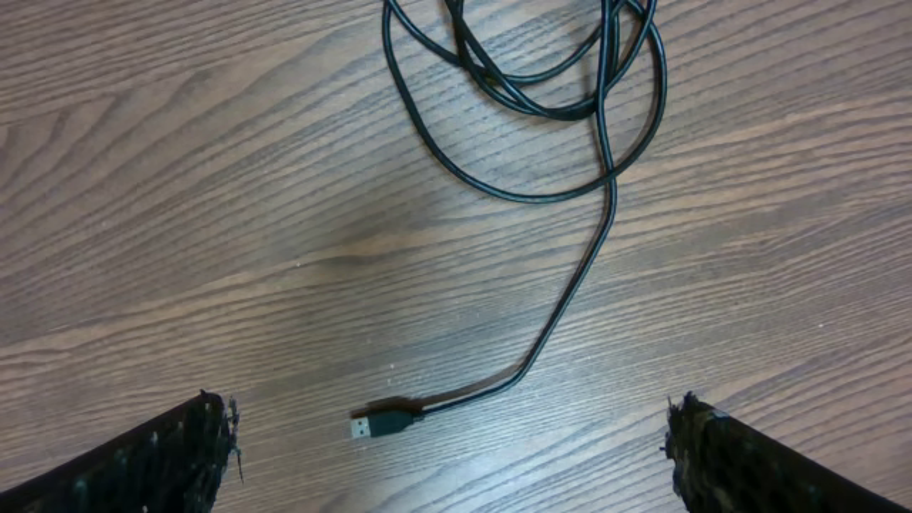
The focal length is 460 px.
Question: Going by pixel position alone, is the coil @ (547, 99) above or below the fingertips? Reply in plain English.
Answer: In the picture, the coil @ (547, 99) is above the fingertips.

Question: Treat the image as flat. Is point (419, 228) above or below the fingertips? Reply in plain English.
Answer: Point (419, 228) appears above the fingertips in the image.

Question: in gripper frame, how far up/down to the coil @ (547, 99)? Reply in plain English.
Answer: The up/down move of the end effector in its own frame that lines it up with the coil @ (547, 99) is 3.6 cm up.

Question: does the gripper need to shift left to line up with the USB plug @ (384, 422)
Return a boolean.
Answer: True

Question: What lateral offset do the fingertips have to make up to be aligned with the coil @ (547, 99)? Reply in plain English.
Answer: Compared with the fingertips, the coil @ (547, 99) sits off to the side by 5.4 cm to the right.

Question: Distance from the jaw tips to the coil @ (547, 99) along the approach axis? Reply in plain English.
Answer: Projected onto the approach axis, the distance from the fingertips to the coil @ (547, 99) comes to 21.8 cm.

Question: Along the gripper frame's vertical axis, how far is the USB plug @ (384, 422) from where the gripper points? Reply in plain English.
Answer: The up/down offset of the USB plug @ (384, 422) from the tool axis, in the gripper's frame, is 15.5 cm down.

